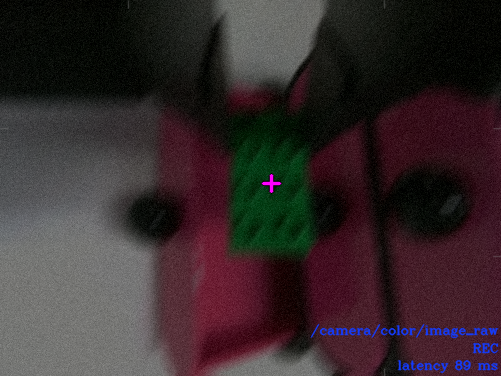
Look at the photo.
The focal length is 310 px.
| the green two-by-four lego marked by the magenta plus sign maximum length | 6 centimetres |
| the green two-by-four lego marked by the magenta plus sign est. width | 3 centimetres |
